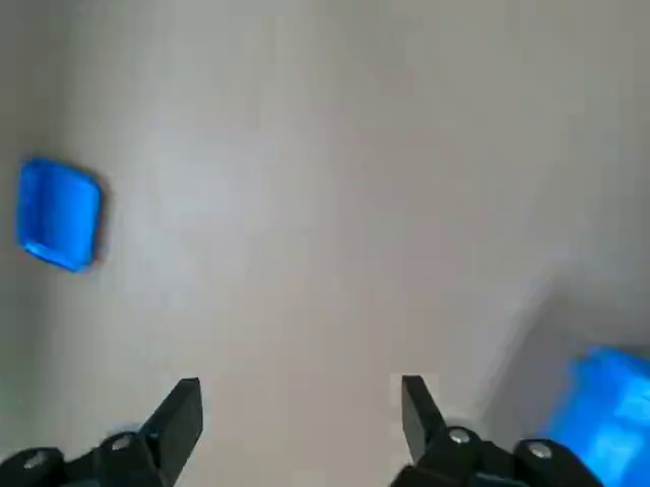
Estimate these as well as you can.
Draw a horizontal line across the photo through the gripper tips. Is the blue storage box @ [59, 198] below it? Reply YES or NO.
NO
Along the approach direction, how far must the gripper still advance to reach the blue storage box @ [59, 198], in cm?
25.4 centimeters
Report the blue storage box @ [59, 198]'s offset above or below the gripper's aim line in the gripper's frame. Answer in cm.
up by 7.4 centimeters
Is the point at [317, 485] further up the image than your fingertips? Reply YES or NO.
NO
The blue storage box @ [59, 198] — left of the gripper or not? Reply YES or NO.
YES
